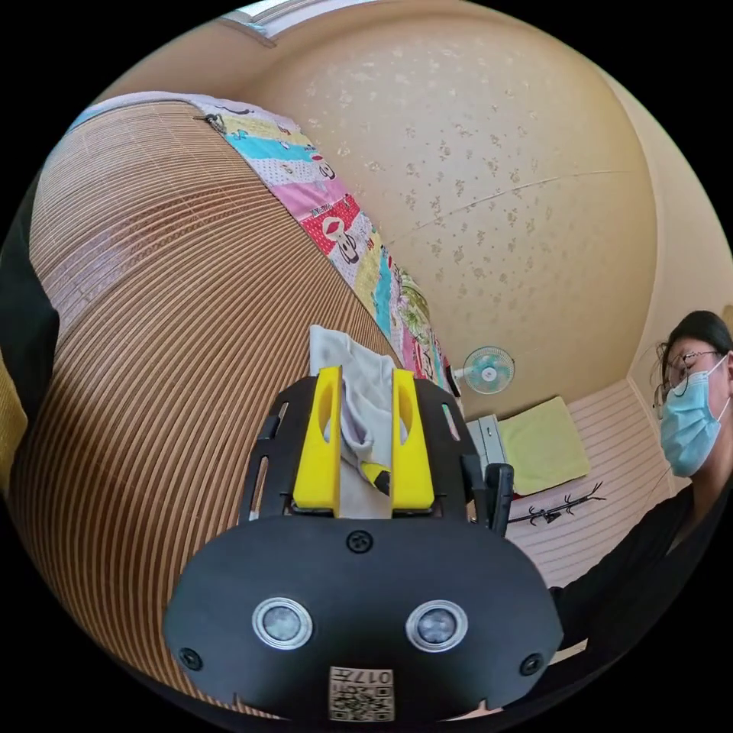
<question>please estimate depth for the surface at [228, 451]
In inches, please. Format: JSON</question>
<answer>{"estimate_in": 6.7}</answer>
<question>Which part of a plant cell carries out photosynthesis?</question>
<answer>The chloroplast</answer>
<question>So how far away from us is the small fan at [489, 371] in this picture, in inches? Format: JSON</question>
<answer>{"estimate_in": 55.4}</answer>
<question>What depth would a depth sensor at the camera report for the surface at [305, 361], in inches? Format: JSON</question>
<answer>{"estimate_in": 12.2}</answer>
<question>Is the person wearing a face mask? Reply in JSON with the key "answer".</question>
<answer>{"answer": "yes"}</answer>
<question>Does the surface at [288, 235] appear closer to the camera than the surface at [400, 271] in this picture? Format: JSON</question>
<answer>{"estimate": true}</answer>
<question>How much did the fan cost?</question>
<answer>The photo doesn't show the fan's price, so I can't tell.</answer>
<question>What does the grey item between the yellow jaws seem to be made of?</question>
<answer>Soft fabric</answer>
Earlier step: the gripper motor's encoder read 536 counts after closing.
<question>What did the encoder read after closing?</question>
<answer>The encoder read 536 counts after closing.</answer>
